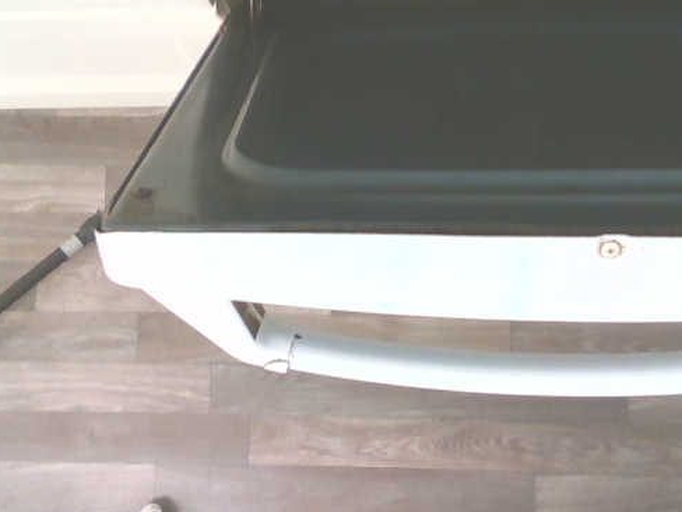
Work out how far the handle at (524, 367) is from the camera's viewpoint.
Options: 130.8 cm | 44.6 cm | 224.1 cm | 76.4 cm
44.6 cm
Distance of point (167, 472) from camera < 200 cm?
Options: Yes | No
Yes
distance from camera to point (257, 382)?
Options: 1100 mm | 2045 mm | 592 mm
1100 mm
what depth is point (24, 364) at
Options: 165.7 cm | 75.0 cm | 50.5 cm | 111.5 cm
111.5 cm
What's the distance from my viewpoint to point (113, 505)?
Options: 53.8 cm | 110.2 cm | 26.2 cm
110.2 cm
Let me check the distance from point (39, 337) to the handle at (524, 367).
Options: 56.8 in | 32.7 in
32.7 in
